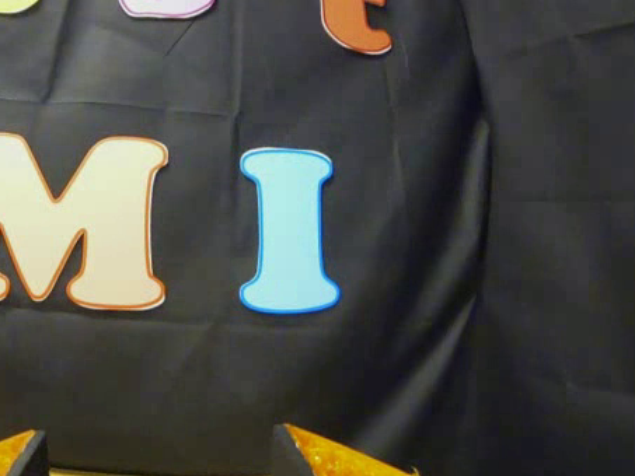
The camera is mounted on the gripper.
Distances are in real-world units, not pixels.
Measure how far point <7, 343> and point <168, 70> are from each other. Tell me briefly. Answer: approx 59.8 centimetres
I'd like the distance from the camera to point <65, 164>. Tell me briefly. Answer: The camera is 61.3 centimetres from point <65, 164>.
camera to point <411, 72> distance pls
Tell me briefly. Answer: About 96.7 centimetres.
For point <374, 195> and point <60, 81>, which is farther from the camera? Tell me briefly. Answer: That would be point <374, 195>.
Tell me the distance from the camera to point <168, 70>. Tell me briefly. Answer: 72.0 centimetres or so.
What's the length of the vector from point <80, 165> to point <60, 81>? Tell me briefly. Answer: approx 18.8 centimetres
